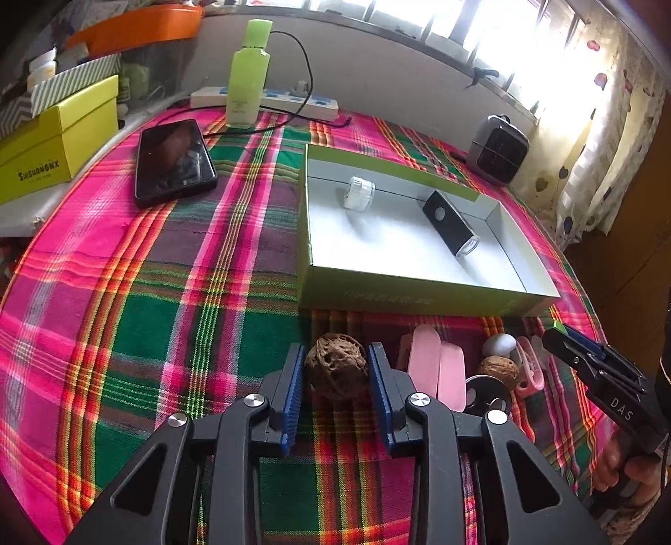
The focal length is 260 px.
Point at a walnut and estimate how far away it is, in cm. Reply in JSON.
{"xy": [336, 366], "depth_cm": 10.6}
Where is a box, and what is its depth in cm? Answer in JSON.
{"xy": [383, 258], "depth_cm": 18.7}
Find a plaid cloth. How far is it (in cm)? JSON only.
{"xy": [133, 317], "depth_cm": 11.2}
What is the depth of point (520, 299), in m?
0.165
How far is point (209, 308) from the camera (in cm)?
13.0
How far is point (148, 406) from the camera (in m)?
0.089
